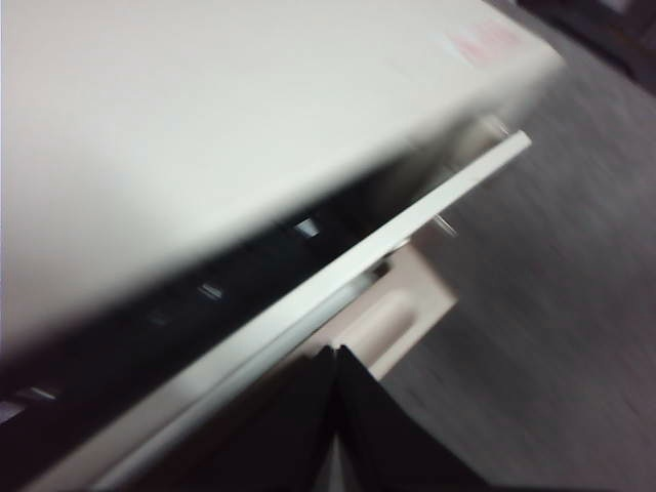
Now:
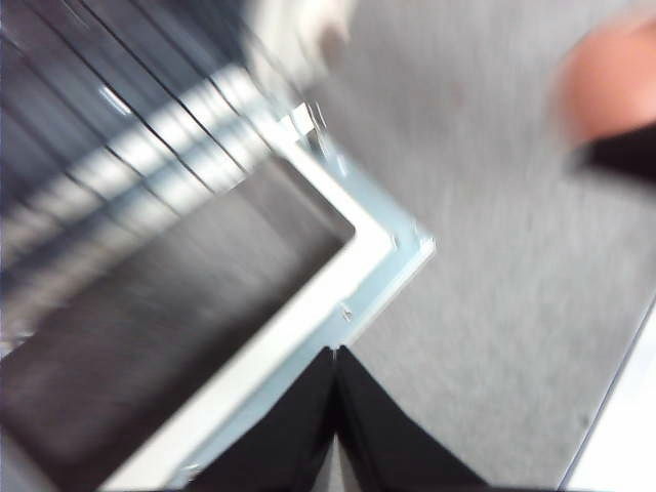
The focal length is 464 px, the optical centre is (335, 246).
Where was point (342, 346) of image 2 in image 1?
on the gripper
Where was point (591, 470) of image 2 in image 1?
out of view
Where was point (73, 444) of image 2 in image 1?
out of view
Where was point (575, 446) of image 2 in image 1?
out of view
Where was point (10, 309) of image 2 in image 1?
out of view
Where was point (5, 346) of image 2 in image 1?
out of view
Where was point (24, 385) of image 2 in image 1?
out of view
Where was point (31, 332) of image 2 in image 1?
out of view
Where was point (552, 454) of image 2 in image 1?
out of view
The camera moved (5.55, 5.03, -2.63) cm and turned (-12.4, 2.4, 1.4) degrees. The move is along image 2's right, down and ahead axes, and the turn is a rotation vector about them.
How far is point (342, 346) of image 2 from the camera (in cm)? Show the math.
In image 1: it moves with the camera, so can't triangulate
Depth by eye ≈ 12.6 cm
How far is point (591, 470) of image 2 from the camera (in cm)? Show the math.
In image 1: out of view, so can't triangulate
Depth by eye ≈ 35.4 cm
